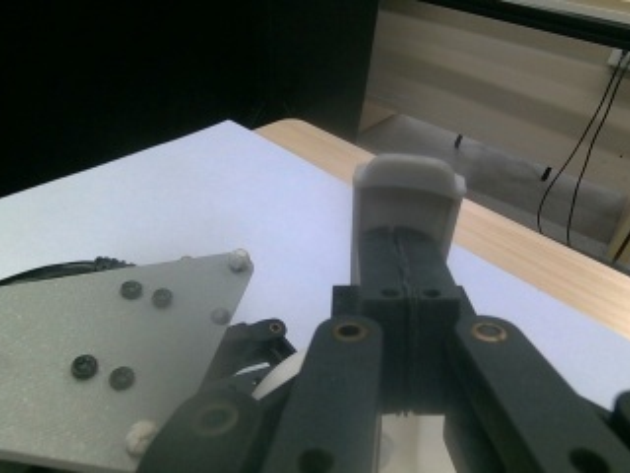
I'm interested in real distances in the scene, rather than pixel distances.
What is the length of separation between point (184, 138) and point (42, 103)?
1.424 ft

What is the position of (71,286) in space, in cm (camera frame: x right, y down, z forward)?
(-5.4, 1.1, 10.0)

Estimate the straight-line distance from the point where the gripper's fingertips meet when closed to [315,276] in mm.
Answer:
222

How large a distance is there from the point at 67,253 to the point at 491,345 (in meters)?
0.36

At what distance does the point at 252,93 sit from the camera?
1.09m

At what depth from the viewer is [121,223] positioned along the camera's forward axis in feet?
1.24

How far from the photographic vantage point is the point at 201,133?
506 mm

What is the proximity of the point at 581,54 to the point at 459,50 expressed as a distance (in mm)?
363

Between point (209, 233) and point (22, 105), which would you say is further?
point (22, 105)

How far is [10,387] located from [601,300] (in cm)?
39.5

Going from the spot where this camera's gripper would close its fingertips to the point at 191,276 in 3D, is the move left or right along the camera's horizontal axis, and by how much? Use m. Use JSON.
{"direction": "left", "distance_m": 0.050}

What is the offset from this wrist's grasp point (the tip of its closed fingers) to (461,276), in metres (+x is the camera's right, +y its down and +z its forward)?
(0.098, 0.026, 0.221)

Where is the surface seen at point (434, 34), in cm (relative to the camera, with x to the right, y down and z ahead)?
(39.1, -66.2, 136.8)

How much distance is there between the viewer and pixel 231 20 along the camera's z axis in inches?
36.68

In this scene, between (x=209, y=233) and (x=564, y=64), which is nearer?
(x=209, y=233)

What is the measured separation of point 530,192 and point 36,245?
1730 mm

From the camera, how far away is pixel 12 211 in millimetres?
387

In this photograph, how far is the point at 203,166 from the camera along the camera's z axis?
45.1cm

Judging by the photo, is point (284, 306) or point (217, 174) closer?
point (284, 306)

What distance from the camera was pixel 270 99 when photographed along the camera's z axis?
3.749 ft

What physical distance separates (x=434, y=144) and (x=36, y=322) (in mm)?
2021

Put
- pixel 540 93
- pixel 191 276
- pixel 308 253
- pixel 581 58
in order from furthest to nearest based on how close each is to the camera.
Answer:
pixel 540 93, pixel 581 58, pixel 308 253, pixel 191 276

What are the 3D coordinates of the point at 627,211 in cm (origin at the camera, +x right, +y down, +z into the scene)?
(100.5, -7.9, 128.6)

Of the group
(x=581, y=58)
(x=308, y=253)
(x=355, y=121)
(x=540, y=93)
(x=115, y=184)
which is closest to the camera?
(x=308, y=253)

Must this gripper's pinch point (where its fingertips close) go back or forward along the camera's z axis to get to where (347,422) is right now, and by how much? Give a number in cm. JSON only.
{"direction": "back", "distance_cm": 6.0}

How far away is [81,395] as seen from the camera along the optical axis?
0.277 ft

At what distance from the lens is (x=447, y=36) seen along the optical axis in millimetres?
1338
